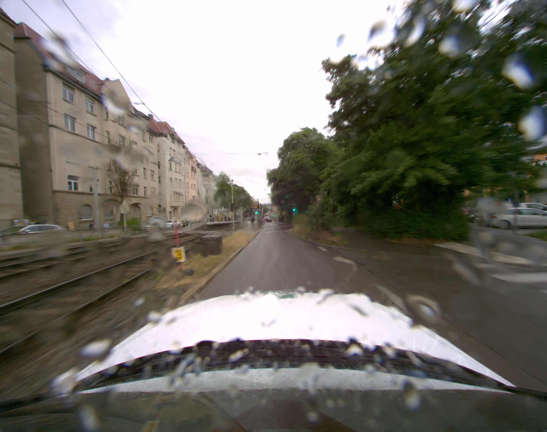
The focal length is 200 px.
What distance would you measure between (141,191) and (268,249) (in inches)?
1279

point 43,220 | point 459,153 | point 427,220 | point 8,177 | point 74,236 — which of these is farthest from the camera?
point 43,220

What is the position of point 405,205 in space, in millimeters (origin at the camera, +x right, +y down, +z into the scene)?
(5902, -420, 9392)

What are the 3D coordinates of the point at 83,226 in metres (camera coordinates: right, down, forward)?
(-23.14, 1.37, 24.47)

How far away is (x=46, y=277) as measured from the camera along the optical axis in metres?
6.15

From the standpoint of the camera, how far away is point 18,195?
18.1 meters

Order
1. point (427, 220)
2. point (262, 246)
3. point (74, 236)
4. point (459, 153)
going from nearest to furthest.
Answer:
point (459, 153), point (427, 220), point (262, 246), point (74, 236)

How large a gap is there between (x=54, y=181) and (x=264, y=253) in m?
26.3

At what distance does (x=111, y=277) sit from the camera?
250 inches

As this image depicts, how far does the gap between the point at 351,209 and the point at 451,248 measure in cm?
1051

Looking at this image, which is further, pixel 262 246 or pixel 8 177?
pixel 8 177

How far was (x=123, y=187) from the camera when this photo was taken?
82.1ft

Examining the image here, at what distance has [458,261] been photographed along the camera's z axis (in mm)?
6014

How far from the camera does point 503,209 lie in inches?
593

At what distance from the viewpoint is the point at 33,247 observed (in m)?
11.3

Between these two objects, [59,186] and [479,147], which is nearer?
[479,147]

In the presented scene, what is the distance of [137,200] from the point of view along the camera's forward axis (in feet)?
107

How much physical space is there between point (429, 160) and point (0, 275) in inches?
587

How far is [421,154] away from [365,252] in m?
3.99

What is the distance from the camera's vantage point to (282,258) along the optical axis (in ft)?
25.2

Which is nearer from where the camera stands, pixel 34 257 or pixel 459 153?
pixel 459 153

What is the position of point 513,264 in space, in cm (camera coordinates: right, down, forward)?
(637, 133, 551)

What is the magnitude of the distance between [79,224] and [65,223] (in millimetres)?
1531
